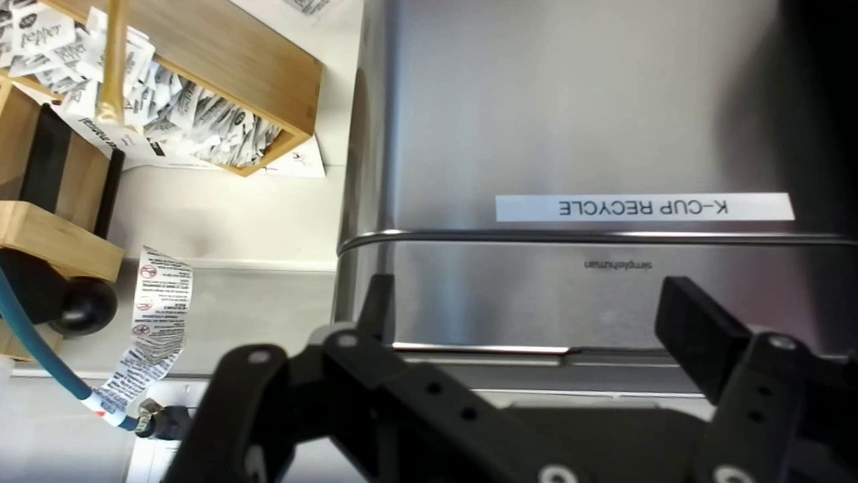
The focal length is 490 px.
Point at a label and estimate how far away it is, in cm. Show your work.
Location: (644, 207)
Opposite edges: (495, 208), (791, 206)
Span in the image = √((791 − 495)² + (208 − 206)²) = 296 px
Actual span ≈ 12.0 cm
Distance = focal length × actual span ÷ span in the image = 490 × 12.0 ÷ 296 = 19.9 cm
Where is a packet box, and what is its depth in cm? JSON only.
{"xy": [259, 60], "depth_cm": 30.5}
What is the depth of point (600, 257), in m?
0.196
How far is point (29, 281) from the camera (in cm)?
34.3
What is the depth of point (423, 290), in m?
0.196
